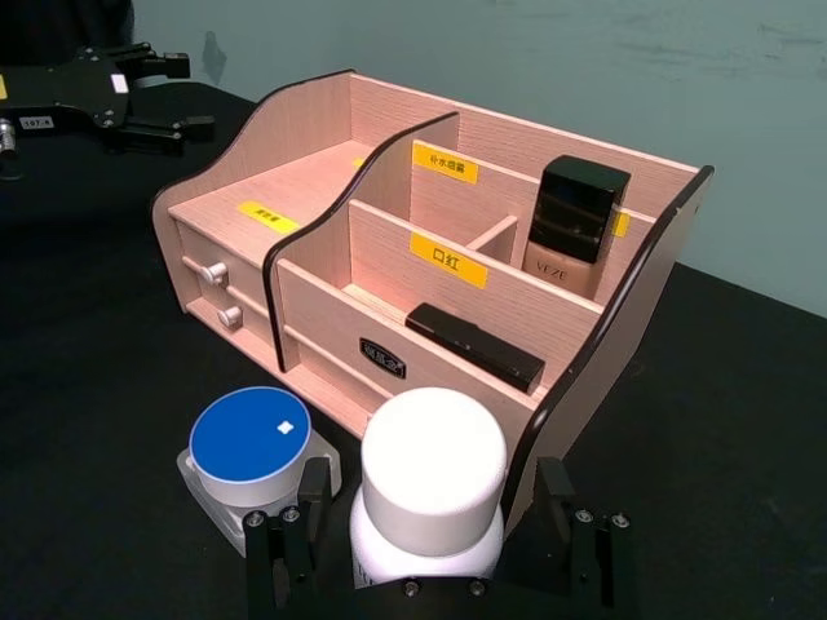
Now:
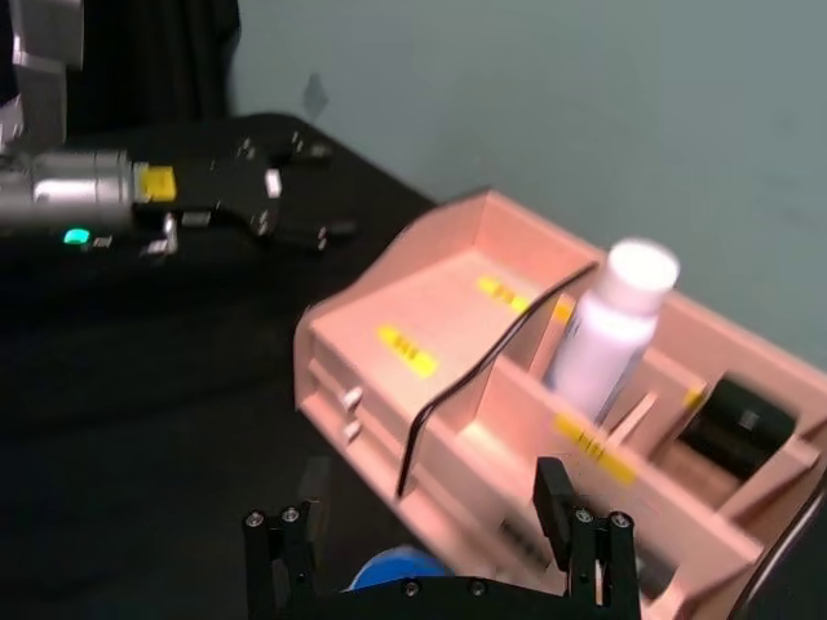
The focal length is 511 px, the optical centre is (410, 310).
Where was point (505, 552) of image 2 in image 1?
[374, 378]
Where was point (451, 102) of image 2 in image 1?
[334, 25]
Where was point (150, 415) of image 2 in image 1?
[26, 336]
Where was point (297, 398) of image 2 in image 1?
[182, 300]
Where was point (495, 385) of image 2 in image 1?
[356, 230]
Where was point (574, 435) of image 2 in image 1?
[429, 251]
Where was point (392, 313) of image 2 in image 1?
[258, 192]
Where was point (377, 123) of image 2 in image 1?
[274, 68]
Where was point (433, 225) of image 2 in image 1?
[293, 104]
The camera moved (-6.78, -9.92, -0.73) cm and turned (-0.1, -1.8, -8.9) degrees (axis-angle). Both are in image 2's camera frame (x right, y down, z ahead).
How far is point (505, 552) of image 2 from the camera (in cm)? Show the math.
Match in image 1: (374, 378)
Lens distortion: small
Without the rotation = (374, 378) rotated by (0.1, 1.8, 8.9) degrees = (380, 372)
Shift in y = 372 - 552 = -180 px
Pixels from centre = 372 - 310 = 62 px
Depth = (focal length × move down - pixels from centre × move ahead) / shift = (511 × (-9.92) - 62 × (-0.73)) / (-180) = (-5069.12 - (-45.26)) / (-180) = -5023.86 / (-180) = 27.9 cm
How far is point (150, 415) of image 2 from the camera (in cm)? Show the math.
Match in image 1: (26, 336)
Lens distortion: small
Without the rotation = (26, 336) rotated by (0.1, 1.8, 8.9) degrees = (51, 277)
Shift in y = 277 - 415 = -138 px
Pixels from centre = 277 - 310 = -33 px
Depth = (focal length × move down - pixels from centre × move ahead) / shift = (511 × (-9.92) - (-33) × (-0.73)) / (-138) = (-5069.12 - 24.09) / (-138) = -5093.21 / (-138) = 36.9 cm
